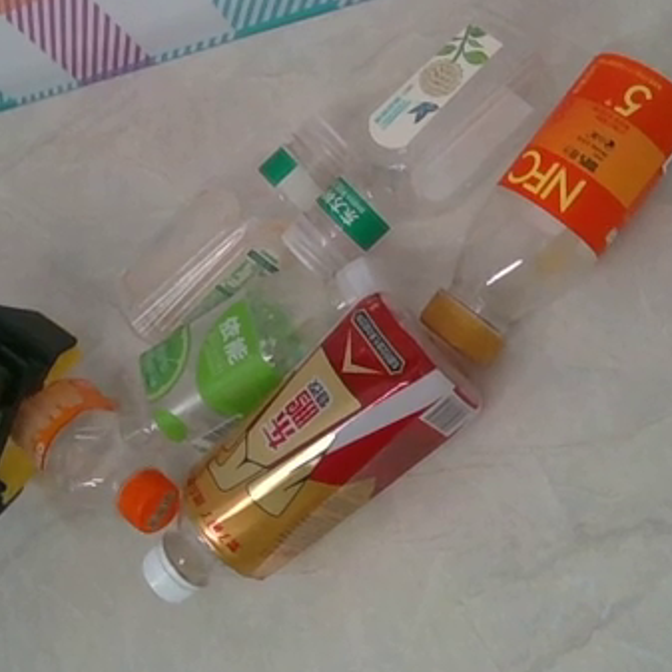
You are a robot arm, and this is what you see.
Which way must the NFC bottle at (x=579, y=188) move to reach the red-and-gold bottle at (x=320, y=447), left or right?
left

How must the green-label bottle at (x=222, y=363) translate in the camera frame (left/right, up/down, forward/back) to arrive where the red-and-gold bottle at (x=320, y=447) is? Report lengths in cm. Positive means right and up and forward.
[4.8, -3.2, -5.5]

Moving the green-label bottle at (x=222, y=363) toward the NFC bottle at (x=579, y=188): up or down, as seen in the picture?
up

